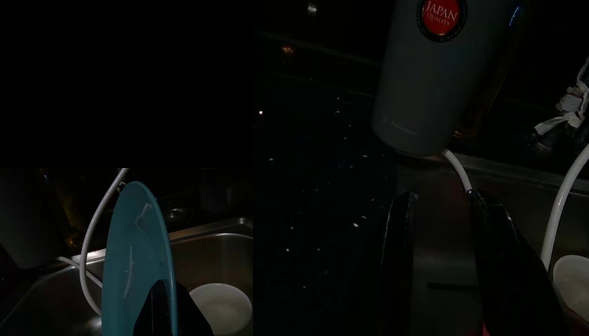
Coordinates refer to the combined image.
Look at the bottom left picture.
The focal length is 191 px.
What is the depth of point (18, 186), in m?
0.362
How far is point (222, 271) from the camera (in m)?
0.461
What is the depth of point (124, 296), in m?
0.203
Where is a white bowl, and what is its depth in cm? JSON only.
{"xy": [221, 309], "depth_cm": 42.3}
